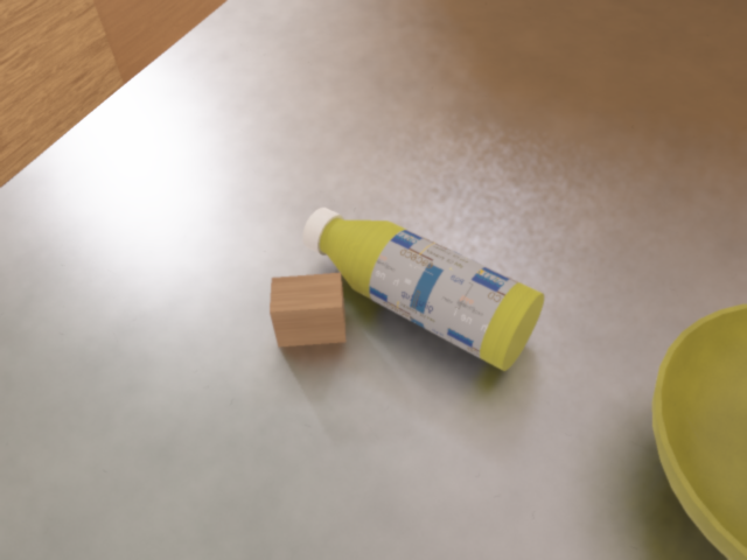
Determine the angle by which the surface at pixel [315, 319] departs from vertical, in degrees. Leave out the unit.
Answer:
0
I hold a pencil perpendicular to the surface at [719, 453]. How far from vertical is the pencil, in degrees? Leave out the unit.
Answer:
8
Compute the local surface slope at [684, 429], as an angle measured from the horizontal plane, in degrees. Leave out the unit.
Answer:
39
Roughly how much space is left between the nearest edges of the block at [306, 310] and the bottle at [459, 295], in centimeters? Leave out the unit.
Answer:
0.5
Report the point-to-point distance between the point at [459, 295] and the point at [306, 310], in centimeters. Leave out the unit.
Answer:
9.1
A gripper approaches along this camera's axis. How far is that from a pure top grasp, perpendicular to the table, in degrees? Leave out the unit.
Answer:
42
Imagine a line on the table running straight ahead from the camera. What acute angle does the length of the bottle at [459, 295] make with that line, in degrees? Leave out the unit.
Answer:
52
